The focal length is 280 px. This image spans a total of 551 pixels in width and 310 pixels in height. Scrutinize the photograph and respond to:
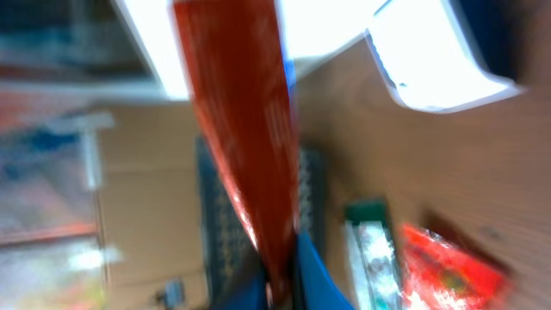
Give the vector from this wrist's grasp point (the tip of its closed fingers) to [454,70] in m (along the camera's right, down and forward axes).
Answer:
(0.160, -0.109, 0.149)

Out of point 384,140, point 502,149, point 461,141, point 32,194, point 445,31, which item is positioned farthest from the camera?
point 32,194

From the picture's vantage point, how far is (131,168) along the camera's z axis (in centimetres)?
91.1

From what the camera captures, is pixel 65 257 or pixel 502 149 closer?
pixel 502 149

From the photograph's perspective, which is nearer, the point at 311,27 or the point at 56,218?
the point at 311,27

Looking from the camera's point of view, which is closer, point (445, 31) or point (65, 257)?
point (445, 31)

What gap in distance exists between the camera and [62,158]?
86.5 cm

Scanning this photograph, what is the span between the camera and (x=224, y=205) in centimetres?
55.1

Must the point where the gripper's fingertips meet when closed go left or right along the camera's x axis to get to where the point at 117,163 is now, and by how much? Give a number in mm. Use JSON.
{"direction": "left", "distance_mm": 504}

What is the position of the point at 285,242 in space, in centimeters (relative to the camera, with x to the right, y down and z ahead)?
(0.4, 2.6, 8.2)

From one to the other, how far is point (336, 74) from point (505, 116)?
13.28 inches

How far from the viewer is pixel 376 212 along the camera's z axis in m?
0.446

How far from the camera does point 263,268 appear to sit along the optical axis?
0.080 metres

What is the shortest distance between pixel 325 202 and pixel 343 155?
0.141 m

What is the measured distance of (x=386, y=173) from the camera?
0.435 m

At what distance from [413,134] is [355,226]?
205 mm

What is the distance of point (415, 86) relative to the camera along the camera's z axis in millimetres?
285

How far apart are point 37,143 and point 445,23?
3.491 feet

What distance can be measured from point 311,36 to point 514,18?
0.980 feet

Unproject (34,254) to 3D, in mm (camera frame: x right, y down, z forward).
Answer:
(-745, 314, 863)

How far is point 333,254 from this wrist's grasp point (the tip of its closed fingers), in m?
0.574

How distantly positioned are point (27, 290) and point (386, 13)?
1.202 meters

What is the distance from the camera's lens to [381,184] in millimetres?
446

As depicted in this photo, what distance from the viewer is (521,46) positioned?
0.248m

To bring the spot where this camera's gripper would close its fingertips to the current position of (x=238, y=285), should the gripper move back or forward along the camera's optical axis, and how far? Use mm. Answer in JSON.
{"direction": "back", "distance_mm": 33}

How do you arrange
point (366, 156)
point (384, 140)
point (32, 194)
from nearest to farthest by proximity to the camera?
point (384, 140) < point (366, 156) < point (32, 194)

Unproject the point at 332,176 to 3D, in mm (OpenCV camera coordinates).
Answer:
(129, 48, 603)
